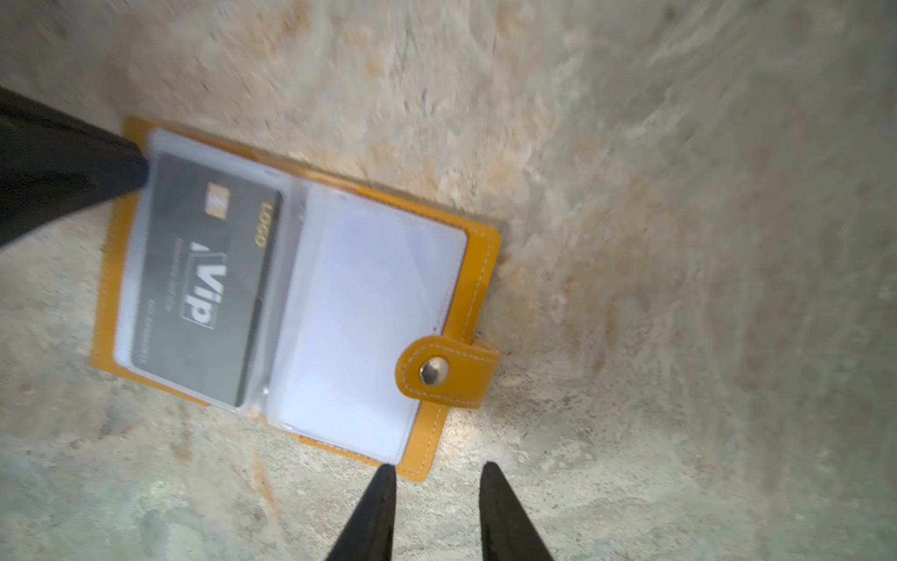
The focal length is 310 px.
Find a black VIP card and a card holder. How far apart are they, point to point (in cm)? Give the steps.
Black VIP card: pixel (213, 215), depth ≈ 12.3 cm
Card holder: pixel (409, 275), depth ≈ 12.1 cm
Gap in the image plane ≈ 8.0 cm
Depth gap = 12.3 - 12.1 = 0.2 cm
Straight-line distance = √(gap in the image plane² + depth gap²) = √(8.0² + 0.2²) = 8.0 cm
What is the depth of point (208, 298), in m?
0.13
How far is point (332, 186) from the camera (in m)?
0.12
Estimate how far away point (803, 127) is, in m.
0.11
